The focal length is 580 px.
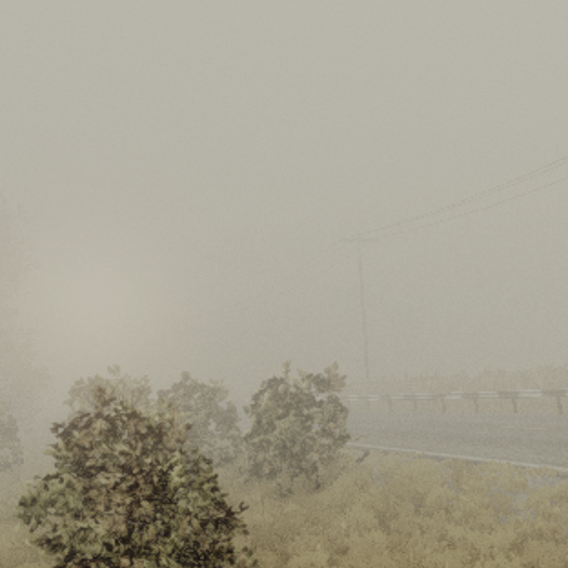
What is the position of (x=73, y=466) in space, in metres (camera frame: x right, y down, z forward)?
(-2.88, 2.53, 7.43)

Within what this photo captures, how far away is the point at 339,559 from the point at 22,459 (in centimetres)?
1903

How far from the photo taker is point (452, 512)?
10272mm

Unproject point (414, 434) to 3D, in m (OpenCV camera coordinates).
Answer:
(4.26, 5.14, 19.35)

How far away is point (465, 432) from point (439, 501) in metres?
8.70

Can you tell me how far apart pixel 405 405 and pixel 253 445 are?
21.9 m

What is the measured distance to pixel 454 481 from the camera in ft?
39.8

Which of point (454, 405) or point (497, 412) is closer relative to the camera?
point (497, 412)

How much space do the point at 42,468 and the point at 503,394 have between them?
59.5ft

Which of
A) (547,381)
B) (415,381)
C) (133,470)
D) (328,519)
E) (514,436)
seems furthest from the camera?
(415,381)

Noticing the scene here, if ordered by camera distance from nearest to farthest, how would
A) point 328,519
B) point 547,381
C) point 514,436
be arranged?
point 328,519
point 514,436
point 547,381

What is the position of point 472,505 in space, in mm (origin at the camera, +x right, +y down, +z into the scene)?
(3063, 3693, 9471)

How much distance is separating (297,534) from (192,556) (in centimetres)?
441

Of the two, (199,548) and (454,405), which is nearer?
(199,548)

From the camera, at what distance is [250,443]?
42.5 ft

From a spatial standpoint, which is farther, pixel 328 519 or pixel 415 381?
pixel 415 381

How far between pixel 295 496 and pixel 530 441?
275 inches

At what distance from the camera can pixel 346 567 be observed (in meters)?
7.53

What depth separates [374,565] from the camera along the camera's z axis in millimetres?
7165

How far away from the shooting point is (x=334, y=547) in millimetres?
8445

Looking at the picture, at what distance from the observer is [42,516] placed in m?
6.69
